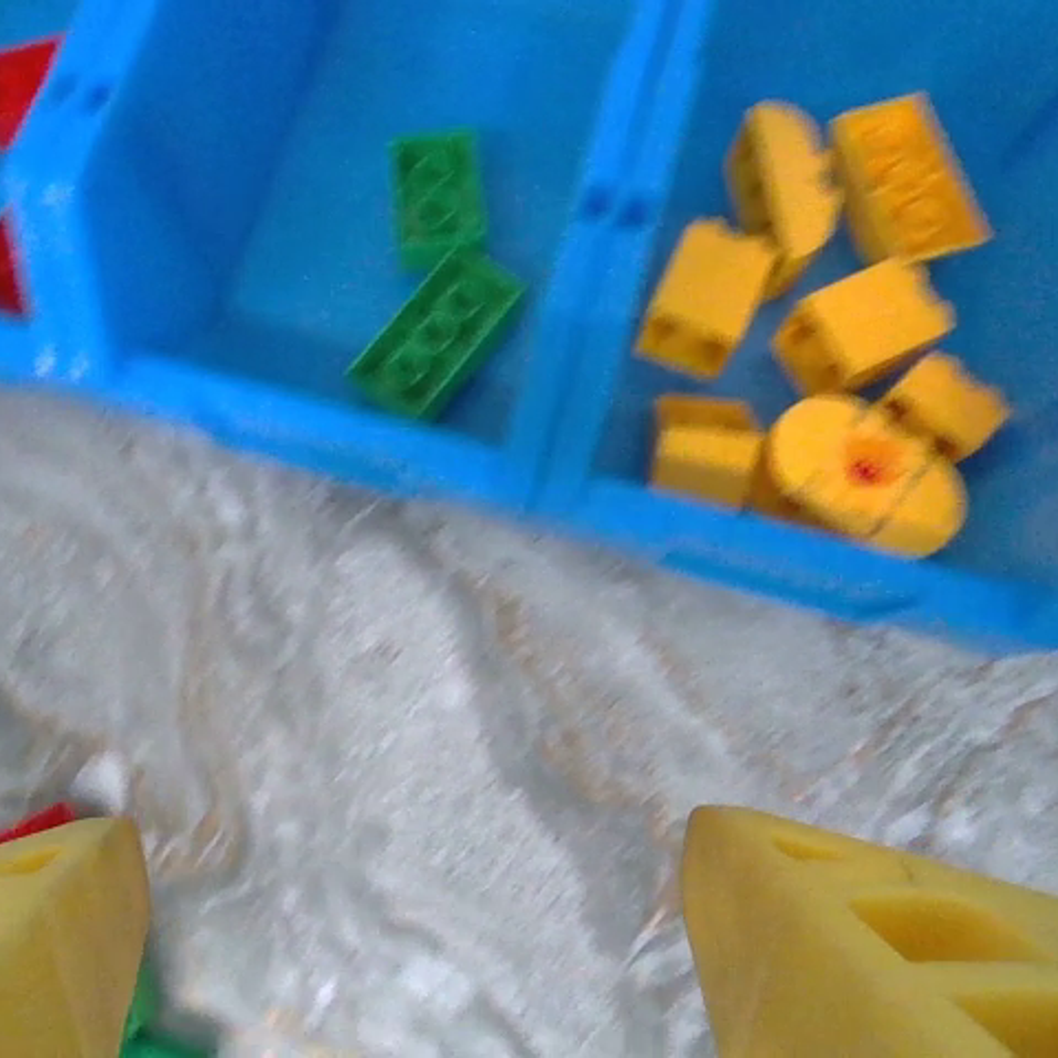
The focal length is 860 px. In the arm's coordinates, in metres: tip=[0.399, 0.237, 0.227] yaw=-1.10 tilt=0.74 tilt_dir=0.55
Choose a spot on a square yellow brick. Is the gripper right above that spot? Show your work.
Square yellow brick: at (702, 461)
Going straight down, the gripper lands at: (457, 810)
Gap right in the picture ≈ 0.086 m
Gap up in the picture ≈ 0.109 m
Picture right, in the arm's axes = (cos(yaw), sin(yaw)) = (cos(-1.10), sin(-1.10)) = (0.454, -0.891)
Picture up, in the arm's axes = (-sin(yaw), cos(yaw)) = (0.891, 0.454)
Move = gap right × picture right + gap up × picture up = 0.086 × (0.454, -0.891) + 0.109 × (0.891, 0.454) = (0.136, -0.027) m
Goal = tip + move = (0.399, 0.237) + (0.136, -0.027) = (0.535, 0.210) m
Distance to move = √(0.136² + (-0.027)²) = 0.139 m
Lined up (within 0.02 m)? 0.139 ≥ 0.02, so no
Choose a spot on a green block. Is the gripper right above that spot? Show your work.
Green block: at (457, 318)
Going straight down, the gripper lands at: (457, 810)
Gap right in the picture ≈ 0.007 m
Gap up in the picture ≈ 0.168 m
Picture right, in the arm's axes = (cos(yaw), sin(yaw)) = (cos(-1.10), sin(-1.10)) = (0.454, -0.891)
Picture up, in the arm's axes = (-sin(yaw), cos(yaw)) = (0.891, 0.454)
Move = gap right × picture right + gap up × picture up = 0.007 × (0.454, -0.891) + 0.168 × (0.891, 0.454) = (0.153, 0.070) m
Goal = tip + move = (0.399, 0.237) + (0.153, 0.070) = (0.552, 0.307) m
Distance to move = √(0.153² + 0.070²) = 0.168 m
Lined up (within 0.02 m)? 0.168 ≥ 0.02, so no
